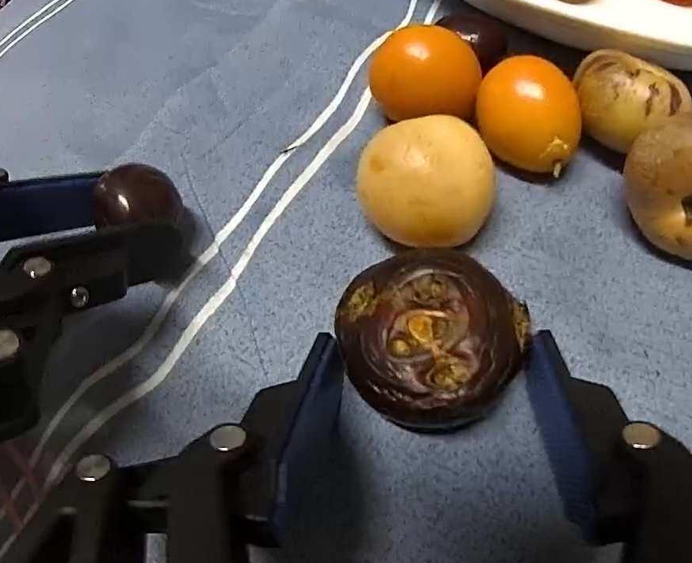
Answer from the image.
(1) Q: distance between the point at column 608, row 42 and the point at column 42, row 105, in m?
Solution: 0.286 metres
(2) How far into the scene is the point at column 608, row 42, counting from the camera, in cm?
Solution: 14.4 centimetres
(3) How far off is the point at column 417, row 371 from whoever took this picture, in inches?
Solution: 4.1 inches
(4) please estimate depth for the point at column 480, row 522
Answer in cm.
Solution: 10.2 centimetres
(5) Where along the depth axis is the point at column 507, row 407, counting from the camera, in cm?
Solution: 11.5 centimetres
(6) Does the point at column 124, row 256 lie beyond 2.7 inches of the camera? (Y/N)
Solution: Y
